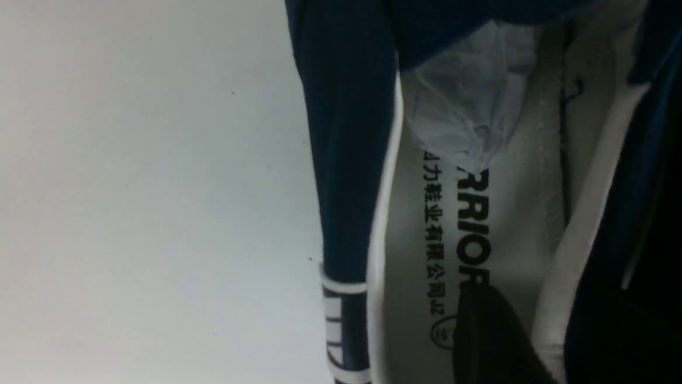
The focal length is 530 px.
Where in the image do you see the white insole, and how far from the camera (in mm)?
(512, 221), 149 mm

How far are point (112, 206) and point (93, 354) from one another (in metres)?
0.056

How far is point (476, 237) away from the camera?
0.152m

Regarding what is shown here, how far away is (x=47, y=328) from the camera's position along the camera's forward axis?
7.16 inches

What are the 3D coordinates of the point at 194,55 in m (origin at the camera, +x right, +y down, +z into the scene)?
(-0.043, -0.040, 0.154)

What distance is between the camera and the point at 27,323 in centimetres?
18.2

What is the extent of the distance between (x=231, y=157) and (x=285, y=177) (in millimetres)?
17

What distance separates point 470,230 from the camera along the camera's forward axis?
0.151 metres

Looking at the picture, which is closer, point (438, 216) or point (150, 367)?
point (438, 216)

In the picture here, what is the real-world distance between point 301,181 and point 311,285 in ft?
0.115

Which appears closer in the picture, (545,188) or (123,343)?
(545,188)

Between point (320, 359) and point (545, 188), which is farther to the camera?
point (320, 359)

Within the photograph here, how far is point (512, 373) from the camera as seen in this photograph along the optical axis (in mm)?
86

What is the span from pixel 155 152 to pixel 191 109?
18mm

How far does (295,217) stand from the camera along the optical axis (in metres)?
0.166

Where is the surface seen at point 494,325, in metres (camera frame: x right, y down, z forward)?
(0.028, 0.025, 0.097)

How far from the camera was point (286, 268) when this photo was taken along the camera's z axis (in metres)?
0.171

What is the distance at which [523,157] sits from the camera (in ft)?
0.473
